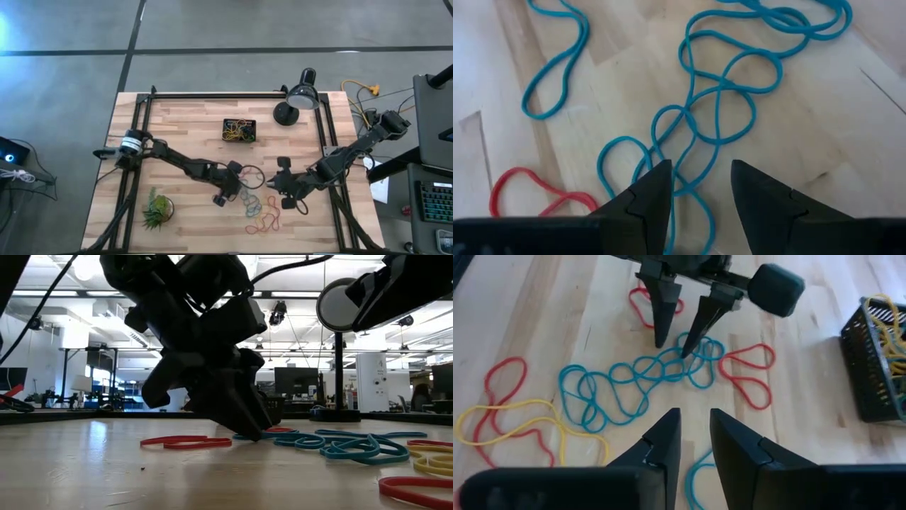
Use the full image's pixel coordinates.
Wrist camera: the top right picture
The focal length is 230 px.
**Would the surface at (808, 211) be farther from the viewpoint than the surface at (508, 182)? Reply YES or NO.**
NO

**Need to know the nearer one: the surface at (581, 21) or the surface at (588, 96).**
the surface at (588, 96)

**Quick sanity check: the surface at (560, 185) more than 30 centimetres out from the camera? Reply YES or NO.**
NO

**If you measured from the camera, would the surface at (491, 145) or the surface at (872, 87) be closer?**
the surface at (872, 87)

